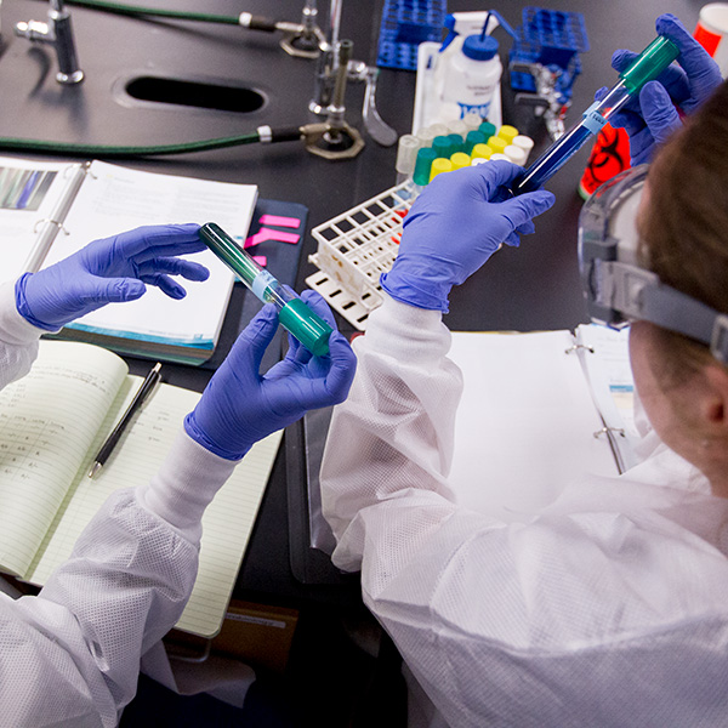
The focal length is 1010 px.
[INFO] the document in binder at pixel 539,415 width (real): 0.222 m.
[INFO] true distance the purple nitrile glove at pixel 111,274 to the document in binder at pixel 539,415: 0.415 m.
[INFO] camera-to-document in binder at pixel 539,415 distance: 0.947 m.
